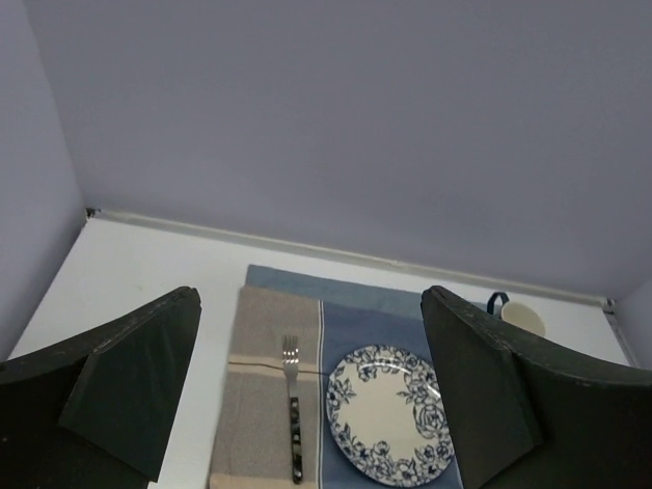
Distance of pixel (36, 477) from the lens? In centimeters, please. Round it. Approximately 7cm.
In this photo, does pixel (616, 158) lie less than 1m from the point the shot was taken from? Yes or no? Yes.
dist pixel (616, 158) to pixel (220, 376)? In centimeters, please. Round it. Approximately 72cm.
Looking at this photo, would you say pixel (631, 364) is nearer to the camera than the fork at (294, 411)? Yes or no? No.
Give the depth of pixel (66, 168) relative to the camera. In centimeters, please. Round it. Approximately 67cm.
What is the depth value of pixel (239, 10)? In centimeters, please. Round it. Approximately 51cm.
